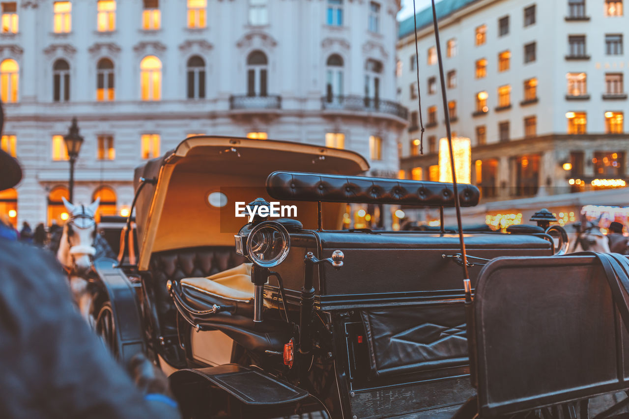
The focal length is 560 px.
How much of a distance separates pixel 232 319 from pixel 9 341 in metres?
2.34

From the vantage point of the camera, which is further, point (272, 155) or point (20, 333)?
point (272, 155)

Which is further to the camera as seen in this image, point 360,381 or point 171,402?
point 360,381

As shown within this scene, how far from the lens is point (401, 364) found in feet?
9.59

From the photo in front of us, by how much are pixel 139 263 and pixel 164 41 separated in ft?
85.8

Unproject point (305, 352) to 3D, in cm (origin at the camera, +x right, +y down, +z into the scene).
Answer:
(-5, 75, 291)

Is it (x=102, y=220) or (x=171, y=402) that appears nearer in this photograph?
(x=171, y=402)

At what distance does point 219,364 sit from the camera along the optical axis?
393 cm

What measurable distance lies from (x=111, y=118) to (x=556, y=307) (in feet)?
96.4

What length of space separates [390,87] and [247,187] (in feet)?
87.6

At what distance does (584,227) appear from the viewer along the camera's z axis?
31.6 feet

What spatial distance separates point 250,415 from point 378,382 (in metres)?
0.70

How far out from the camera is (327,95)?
95.2ft

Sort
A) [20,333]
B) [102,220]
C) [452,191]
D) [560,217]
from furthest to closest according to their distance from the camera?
[560,217] → [102,220] → [452,191] → [20,333]

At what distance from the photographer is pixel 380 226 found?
20.1m

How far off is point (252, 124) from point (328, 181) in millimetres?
25914

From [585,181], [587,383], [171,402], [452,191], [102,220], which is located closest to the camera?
[171,402]

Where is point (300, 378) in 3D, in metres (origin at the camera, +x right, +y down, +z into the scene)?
(-0.08, 0.92, 3.04)

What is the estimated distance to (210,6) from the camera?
28.9 metres

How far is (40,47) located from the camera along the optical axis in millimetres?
29172

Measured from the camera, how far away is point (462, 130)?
42.1 metres

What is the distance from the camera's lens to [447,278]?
321 cm

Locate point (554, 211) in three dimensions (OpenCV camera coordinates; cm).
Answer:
(819, 7, 1905)
